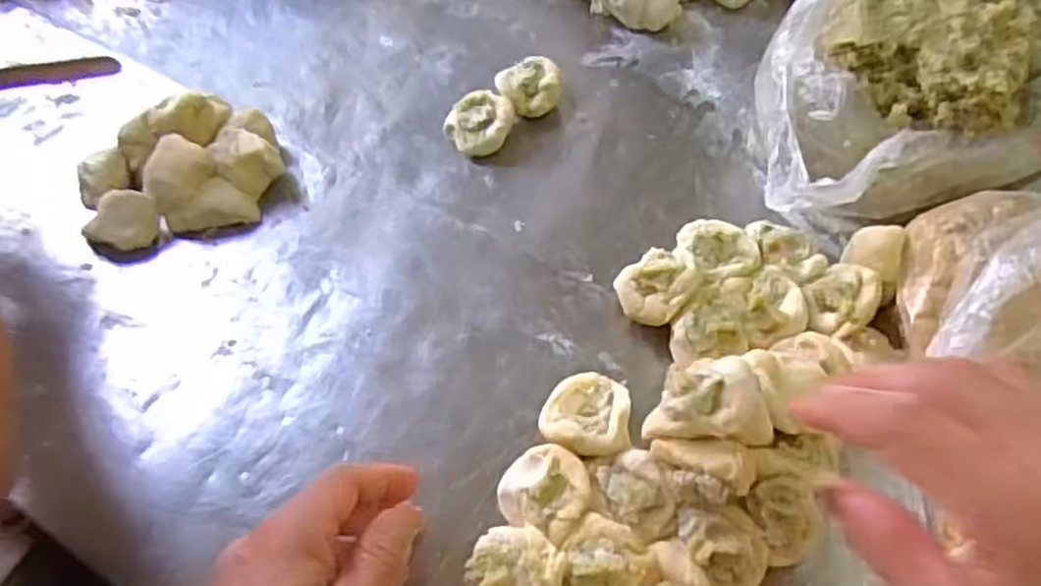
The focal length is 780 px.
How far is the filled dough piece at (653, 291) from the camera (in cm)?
47.2
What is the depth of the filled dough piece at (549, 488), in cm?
40.4
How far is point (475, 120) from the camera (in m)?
0.55
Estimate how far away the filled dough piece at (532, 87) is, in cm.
57.9
